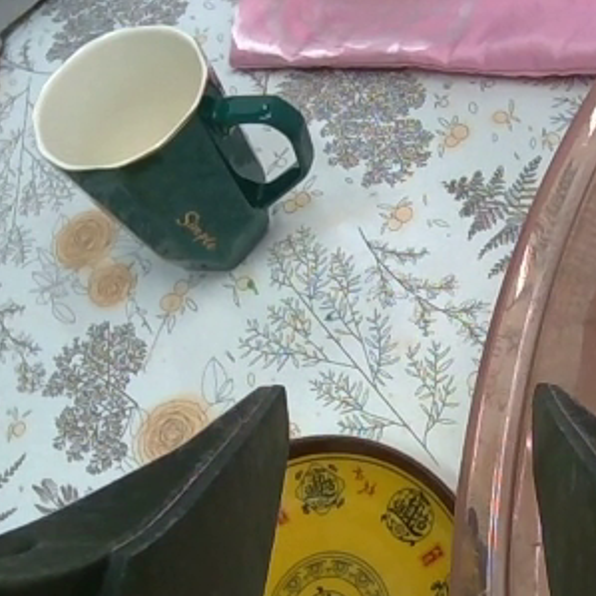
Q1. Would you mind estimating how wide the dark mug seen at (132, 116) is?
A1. 77 mm

